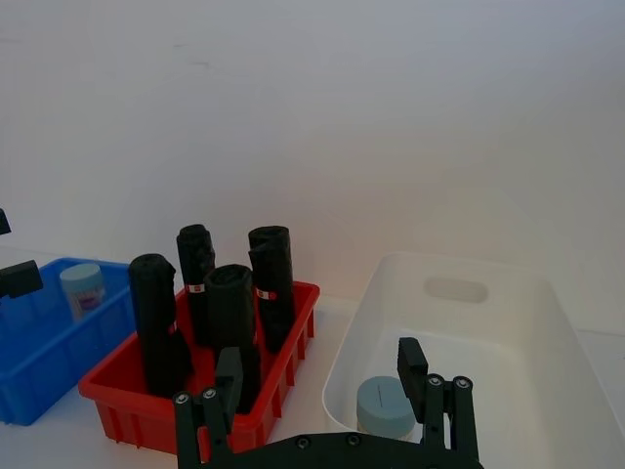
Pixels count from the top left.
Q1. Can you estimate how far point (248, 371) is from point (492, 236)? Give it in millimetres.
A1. 364

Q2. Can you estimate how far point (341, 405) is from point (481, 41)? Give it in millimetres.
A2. 419

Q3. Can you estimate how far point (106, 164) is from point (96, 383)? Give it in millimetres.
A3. 415

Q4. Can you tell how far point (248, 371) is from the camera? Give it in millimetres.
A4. 371

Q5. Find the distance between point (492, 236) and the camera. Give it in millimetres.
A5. 518

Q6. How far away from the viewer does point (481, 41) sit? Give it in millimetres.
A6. 436

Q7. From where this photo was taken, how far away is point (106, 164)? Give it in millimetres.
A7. 649

